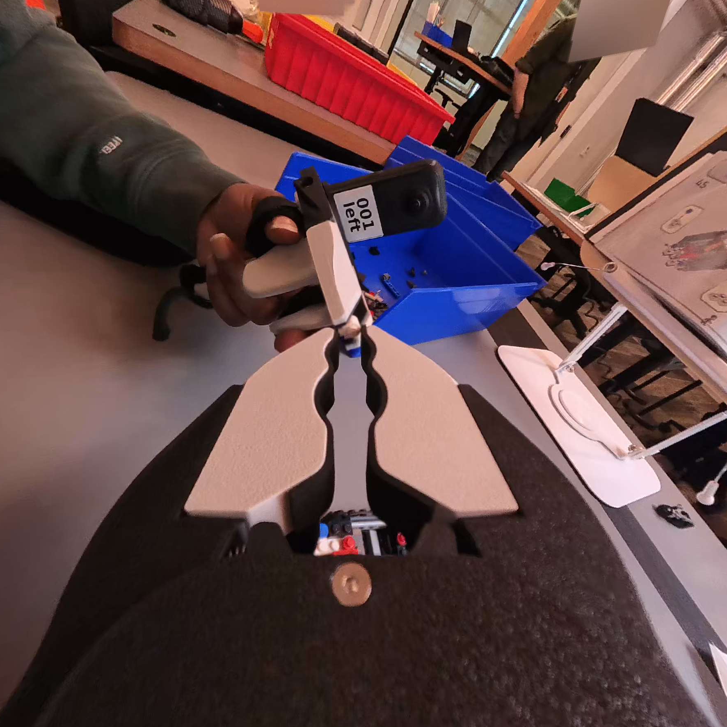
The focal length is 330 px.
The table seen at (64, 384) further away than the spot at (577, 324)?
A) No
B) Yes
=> A) No
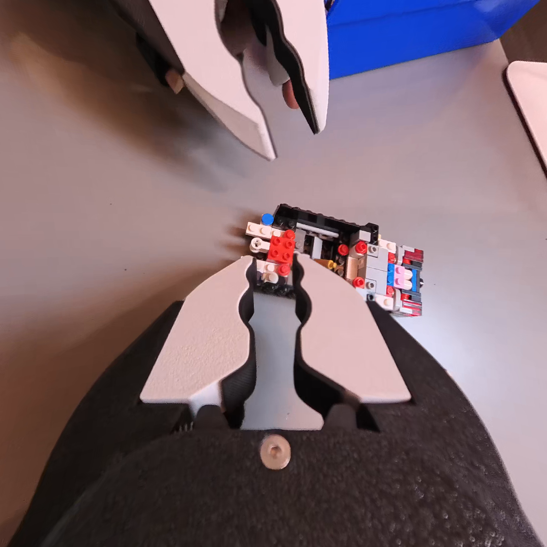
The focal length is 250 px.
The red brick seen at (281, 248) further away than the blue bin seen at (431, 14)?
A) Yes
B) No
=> B) No
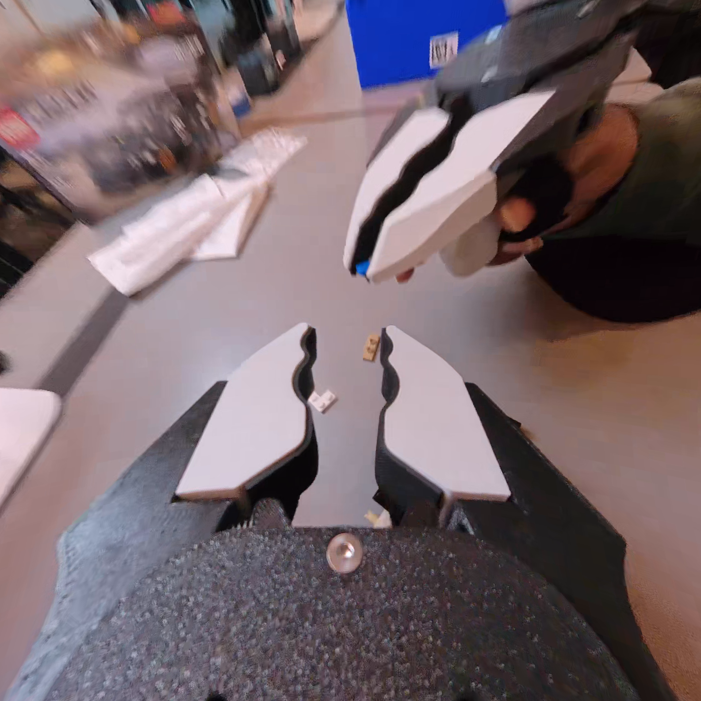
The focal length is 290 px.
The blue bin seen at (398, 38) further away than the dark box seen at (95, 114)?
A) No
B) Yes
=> B) Yes
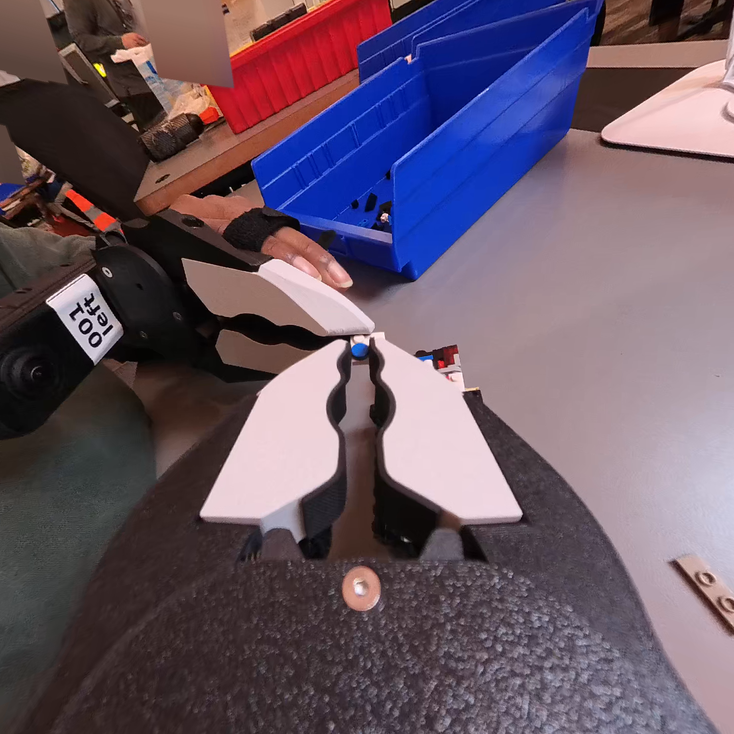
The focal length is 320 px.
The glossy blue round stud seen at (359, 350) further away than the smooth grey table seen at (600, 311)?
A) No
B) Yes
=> A) No
